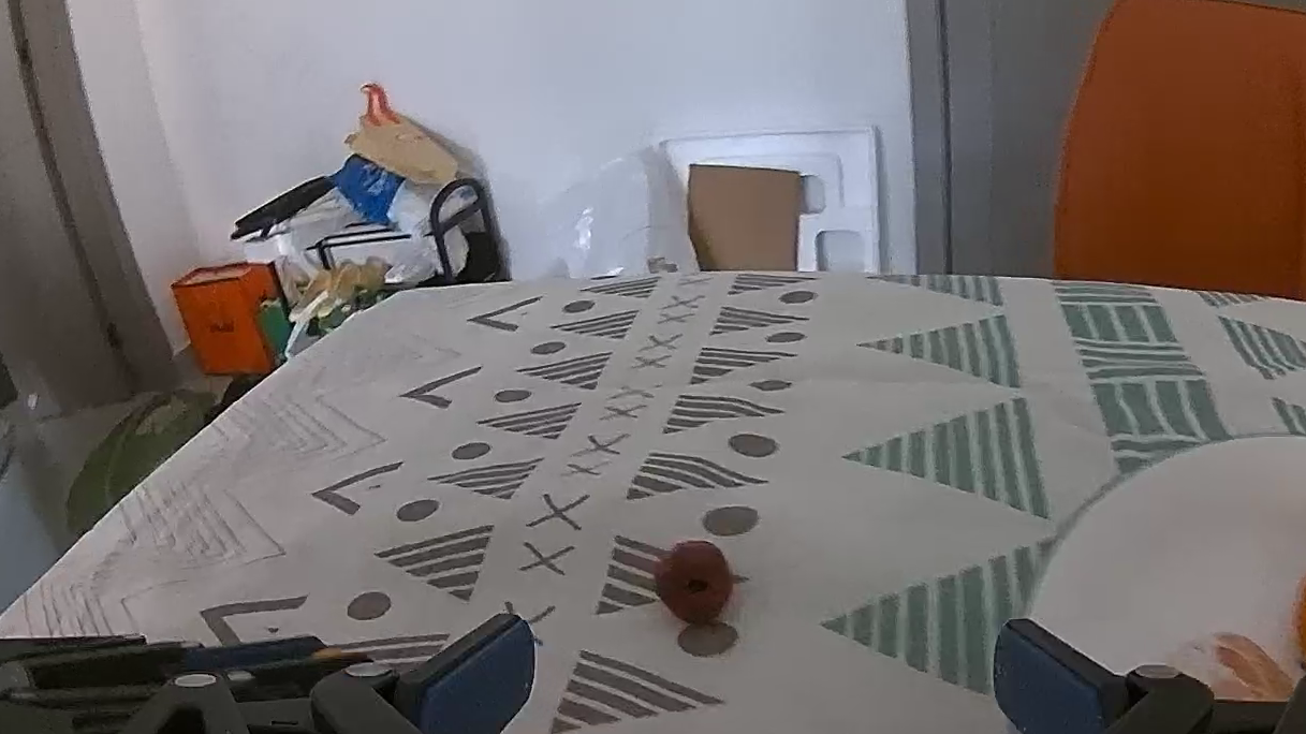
required jaw opening for the red fruit (millimetres): 23
camera-to-white round plate distance (millimetres): 210
distance between the white round plate at (1198, 546) and the red fruit at (691, 575) (millimetres): 152
